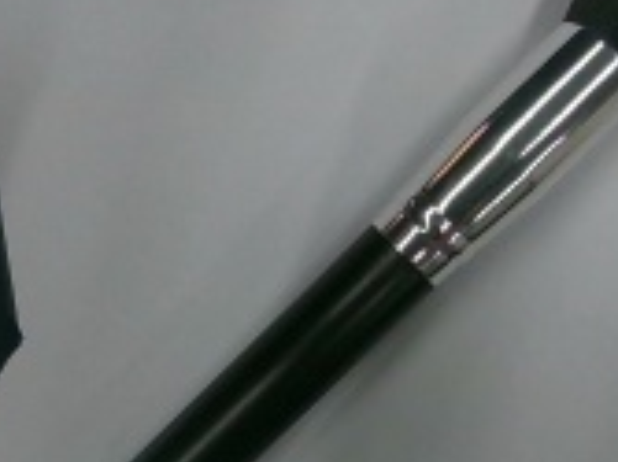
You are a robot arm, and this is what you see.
- I want to know how far the spot at pixel (157,441) is from the camera.
(A) 72 cm
(B) 15 cm
(C) 33 cm
- (B)
- Measure how far the spot at pixel (157,441) and the spot at pixel (582,168) are from each other.
(A) 5 cm
(B) 10 cm
- (B)
- need distance the spot at pixel (309,1) to the spot at pixel (301,356)
(A) 4 cm
(B) 7 cm
- (B)
- Now find how far the spot at pixel (460,168) is from the spot at pixel (246,97). (Unit: cm)
- 5 cm
